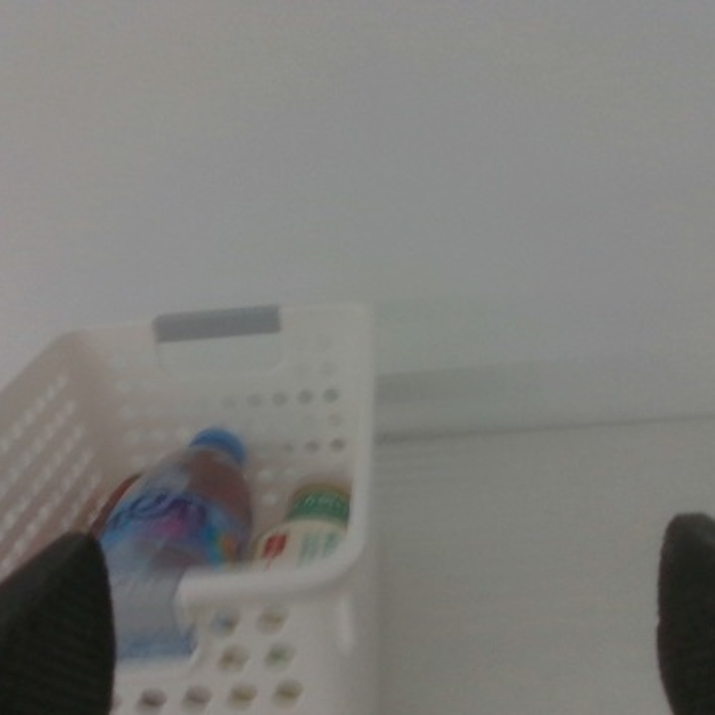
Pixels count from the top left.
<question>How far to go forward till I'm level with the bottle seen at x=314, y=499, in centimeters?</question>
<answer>about 31.1 centimeters</answer>
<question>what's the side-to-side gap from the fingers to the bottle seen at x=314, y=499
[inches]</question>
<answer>left 1.0 inches</answer>
